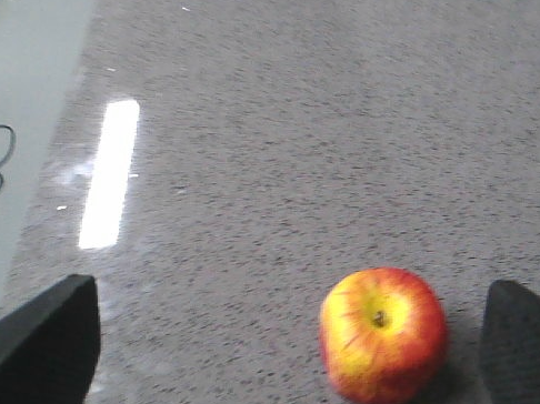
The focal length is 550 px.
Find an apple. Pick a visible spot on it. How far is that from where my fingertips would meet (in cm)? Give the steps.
Where the fingertips would meet: at (295, 318), depth ≈ 12.0 cm
Apple: at (383, 327), depth ≈ 28.7 cm
Forward = object depth - fingertip depth = 28.7 - 12.0 = 16.7 cm
Right of the fingertips ≈ 4.6 cm
Down from the fingertips ≈ 4.7 cm
Total distance = √(forward² + right² + down²) = √(16.7² + 4.6² + 4.7²) = 17.9 cm
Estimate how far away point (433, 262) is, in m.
0.38
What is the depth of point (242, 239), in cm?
41.3
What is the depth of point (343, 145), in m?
0.47
